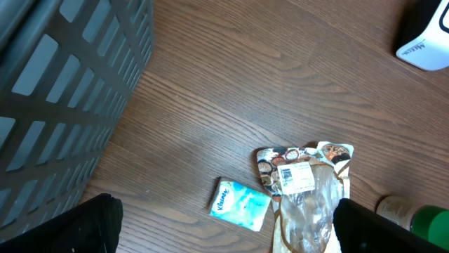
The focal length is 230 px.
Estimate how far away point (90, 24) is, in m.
0.13
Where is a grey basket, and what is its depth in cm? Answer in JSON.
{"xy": [77, 42], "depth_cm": 12.5}
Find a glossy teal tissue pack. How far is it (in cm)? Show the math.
Position in the image: (239, 204)
Opposite edges: (214, 195), (265, 213)
Size in the image = sqrt((265 - 214)**2 + (213 - 195)**2) = 54 px
Physical size ~ 7.6 cm
Depth = focal length * physical size / size in the image = 230 * 7.6 / 54 = 32.4 cm
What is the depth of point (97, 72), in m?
0.17
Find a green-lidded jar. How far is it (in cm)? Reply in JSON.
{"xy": [423, 218], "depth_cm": 30.5}
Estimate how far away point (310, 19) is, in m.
0.38
